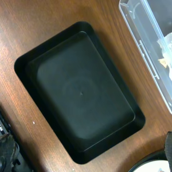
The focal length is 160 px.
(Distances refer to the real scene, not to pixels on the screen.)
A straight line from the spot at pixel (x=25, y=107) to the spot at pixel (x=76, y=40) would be 199 mm long.
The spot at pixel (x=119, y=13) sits 364 mm from the camera.
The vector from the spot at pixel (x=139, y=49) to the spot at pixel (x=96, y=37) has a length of 110 mm.
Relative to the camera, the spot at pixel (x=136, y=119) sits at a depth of 373 mm.
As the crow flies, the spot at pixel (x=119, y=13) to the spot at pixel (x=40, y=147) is 372 mm.
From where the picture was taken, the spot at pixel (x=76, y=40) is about 362 mm away.
